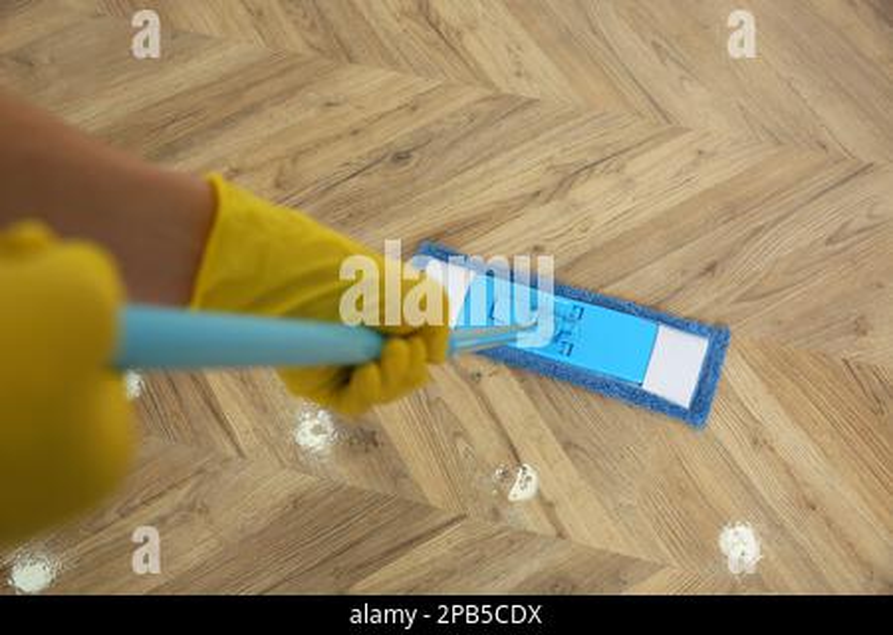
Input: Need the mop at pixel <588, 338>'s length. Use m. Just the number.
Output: 0.40
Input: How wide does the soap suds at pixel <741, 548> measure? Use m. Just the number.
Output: 0.06
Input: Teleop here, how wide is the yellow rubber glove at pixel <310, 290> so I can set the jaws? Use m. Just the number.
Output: 0.13
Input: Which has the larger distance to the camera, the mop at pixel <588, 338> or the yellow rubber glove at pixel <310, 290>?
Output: mop
